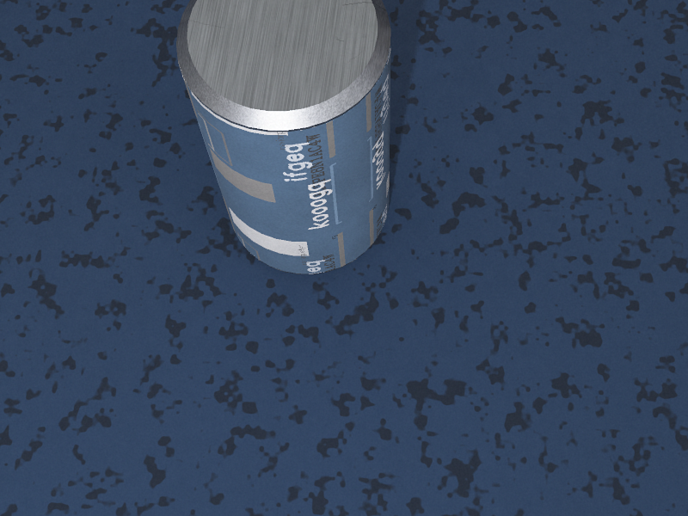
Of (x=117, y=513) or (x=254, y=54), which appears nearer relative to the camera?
(x=254, y=54)

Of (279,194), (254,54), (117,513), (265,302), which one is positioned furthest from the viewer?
(265,302)

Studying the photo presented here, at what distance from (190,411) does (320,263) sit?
0.248 ft

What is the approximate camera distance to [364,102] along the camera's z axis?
30.1cm

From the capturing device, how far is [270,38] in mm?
302

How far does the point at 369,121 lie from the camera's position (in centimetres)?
31.4

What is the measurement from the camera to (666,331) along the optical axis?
38.9cm

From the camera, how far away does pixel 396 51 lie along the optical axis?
0.44 m

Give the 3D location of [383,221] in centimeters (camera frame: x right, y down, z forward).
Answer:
(1.6, -1.5, 40.3)

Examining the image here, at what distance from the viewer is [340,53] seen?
0.30m

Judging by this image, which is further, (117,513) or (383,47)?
(117,513)

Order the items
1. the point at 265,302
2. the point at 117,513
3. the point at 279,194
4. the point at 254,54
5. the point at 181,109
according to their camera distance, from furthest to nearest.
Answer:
the point at 181,109 > the point at 265,302 > the point at 117,513 > the point at 279,194 > the point at 254,54

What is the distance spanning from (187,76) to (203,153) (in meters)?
0.13

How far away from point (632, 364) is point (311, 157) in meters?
0.16

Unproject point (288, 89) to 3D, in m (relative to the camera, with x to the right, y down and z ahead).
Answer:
(-0.016, -0.050, 0.295)

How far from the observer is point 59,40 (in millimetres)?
452

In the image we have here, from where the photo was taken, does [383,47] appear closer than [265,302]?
Yes

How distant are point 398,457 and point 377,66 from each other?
15.1 centimetres

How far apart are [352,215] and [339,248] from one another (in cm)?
2.4

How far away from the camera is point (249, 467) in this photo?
0.37 metres

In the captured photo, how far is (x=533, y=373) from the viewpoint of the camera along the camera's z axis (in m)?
0.38

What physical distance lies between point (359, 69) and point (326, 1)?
2.7 cm

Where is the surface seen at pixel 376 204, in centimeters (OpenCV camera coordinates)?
(1.2, -2.0, 37.5)
